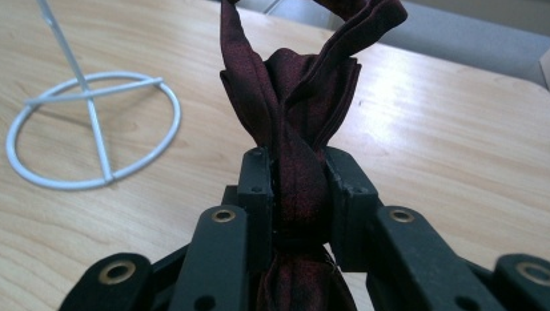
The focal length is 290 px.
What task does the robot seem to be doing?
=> Handling a piece of cloth
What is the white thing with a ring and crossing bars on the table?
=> A round wire stand base
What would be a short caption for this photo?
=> Gripper holding dark red fabric
How far into the scene is the point at x=382, y=230, counting from the camera, in cm?
=> 6.8
How far into the scene is the dark red cloth strip at x=297, y=177, counting from the camera, in cm?
=> 9.0
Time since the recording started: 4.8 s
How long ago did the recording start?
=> The recording started 4.8 seconds ago.
